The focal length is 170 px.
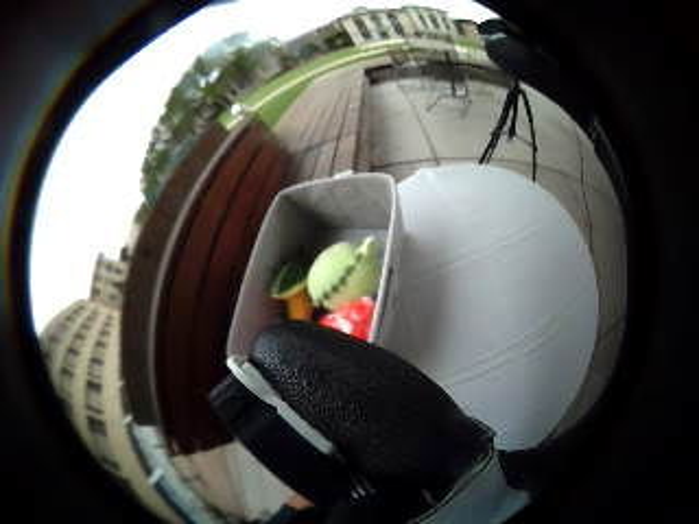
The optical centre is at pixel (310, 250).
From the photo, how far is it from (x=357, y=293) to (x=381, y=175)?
184mm

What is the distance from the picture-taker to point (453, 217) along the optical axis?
11.82 inches

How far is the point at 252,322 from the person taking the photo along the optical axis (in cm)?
30.0

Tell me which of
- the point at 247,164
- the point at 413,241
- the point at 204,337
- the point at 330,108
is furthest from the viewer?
the point at 330,108

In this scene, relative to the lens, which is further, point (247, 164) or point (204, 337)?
point (247, 164)

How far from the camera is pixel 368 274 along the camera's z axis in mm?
242

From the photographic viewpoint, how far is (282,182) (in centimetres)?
132.4

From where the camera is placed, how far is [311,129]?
62.79 inches

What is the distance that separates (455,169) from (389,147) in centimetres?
134.2

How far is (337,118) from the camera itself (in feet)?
4.79

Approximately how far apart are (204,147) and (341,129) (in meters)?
1.21

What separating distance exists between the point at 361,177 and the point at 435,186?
250 millimetres

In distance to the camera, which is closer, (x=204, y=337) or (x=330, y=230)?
(x=330, y=230)

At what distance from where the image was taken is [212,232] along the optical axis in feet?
2.89

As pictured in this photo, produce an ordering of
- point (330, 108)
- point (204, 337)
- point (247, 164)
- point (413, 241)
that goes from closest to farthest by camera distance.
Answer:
point (413, 241), point (204, 337), point (247, 164), point (330, 108)

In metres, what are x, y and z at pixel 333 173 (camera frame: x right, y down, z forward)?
(0.151, -0.516, 1.062)

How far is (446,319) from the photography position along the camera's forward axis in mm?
246

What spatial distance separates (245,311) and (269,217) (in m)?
0.19

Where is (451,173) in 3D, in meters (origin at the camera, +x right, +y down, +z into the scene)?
(0.364, -0.201, 0.332)

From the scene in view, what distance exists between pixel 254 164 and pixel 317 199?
1070 millimetres

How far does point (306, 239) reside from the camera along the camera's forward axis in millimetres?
398

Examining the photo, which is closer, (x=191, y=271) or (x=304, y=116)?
(x=191, y=271)

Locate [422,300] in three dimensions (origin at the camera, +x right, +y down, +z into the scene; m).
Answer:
(0.217, 0.096, 0.284)
